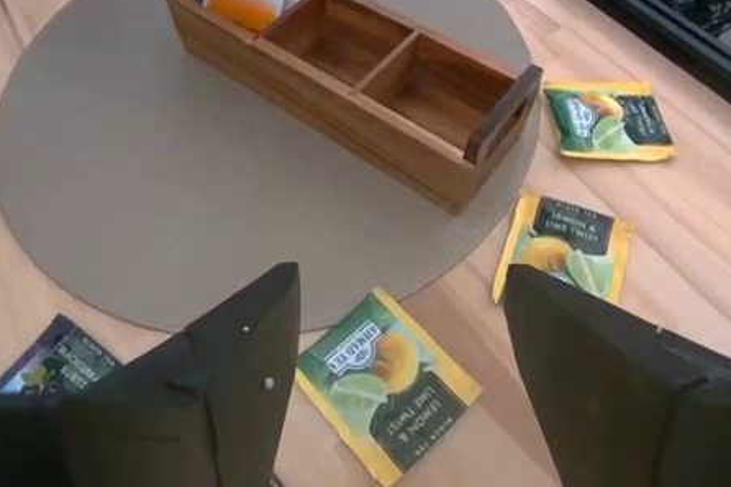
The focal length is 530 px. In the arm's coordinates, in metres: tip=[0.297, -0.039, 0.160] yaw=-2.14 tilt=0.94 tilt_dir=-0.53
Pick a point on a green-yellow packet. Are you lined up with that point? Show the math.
Green-yellow packet: at (381, 377)
Going straight down, the gripper lands at: (397, 430)
Offset right in the picture ≈ -0.008 m
Offset up in the picture ≈ 0.025 m
Picture right, in the arm's axes = (cos(yaw), sin(yaw)) = (cos(-2.14), sin(-2.14)) = (-0.539, -0.842)
Picture up, in the arm's axes = (-sin(yaw), cos(yaw)) = (0.842, -0.539)
Move = offset right * picture right + offset up * picture up = -0.008 * (-0.539, -0.842) + 0.025 * (0.842, -0.539) = (0.025, -0.007) m
Target = tip + move = (0.297, -0.039) + (0.025, -0.007) = (0.322, -0.046) m
Length of the move = sqrt(0.025^2 + (-0.007)^2) = 0.026 m
Lined up (within 0.02 m)? 0.026 >= 0.02, so no
